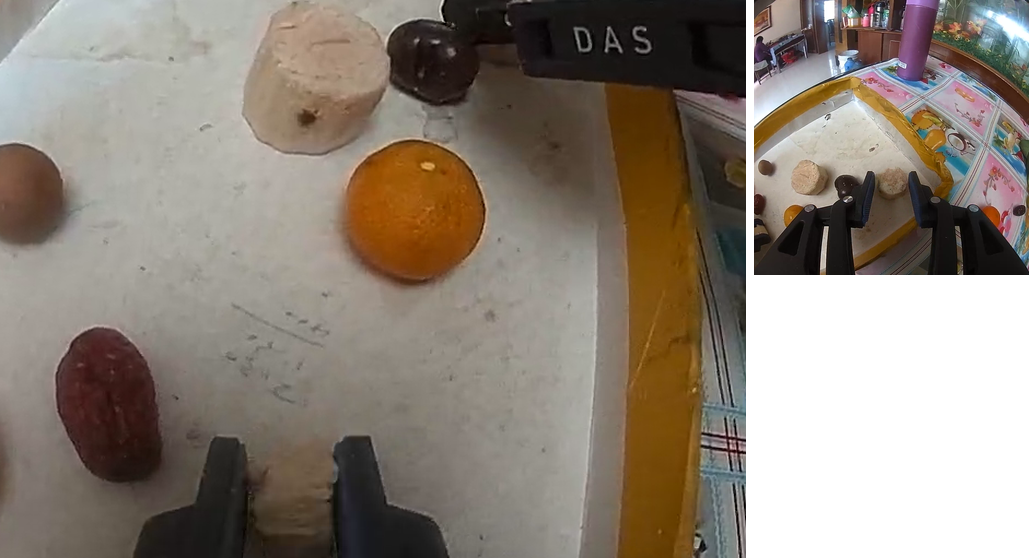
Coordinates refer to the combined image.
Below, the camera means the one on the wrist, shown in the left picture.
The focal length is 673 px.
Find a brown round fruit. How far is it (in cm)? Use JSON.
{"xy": [15, 194], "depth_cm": 13.4}
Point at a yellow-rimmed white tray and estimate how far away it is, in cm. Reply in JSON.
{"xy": [648, 211], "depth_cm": 15.4}
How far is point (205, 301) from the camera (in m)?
0.15
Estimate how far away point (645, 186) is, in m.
0.16
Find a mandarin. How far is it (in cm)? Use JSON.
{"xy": [415, 211], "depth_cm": 14.1}
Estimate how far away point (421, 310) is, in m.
0.15
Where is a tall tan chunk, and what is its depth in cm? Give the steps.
Position in the image: (317, 76)
Edge pixels: (254, 54), (376, 108)
Size in pixels = sqrt((376 - 254)**2 + (108 - 54)**2) = 133 px
Actual size ~ 3.3 cm
Distance = focal length * actual size / size in pixels = 673 * 3.3 / 133 = 16.7 cm
